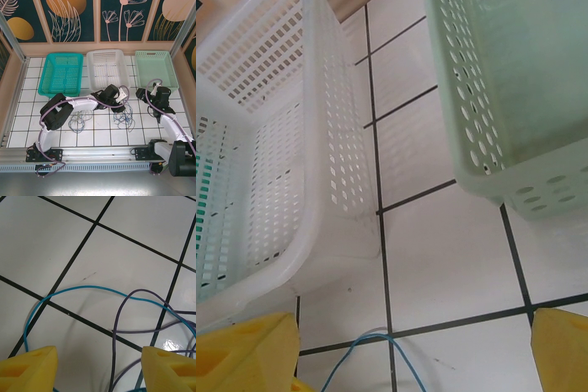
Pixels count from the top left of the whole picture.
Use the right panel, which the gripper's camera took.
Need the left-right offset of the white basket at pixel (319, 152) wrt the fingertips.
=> Best guess: 5.1 cm left.
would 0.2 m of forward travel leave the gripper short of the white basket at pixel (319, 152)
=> No.
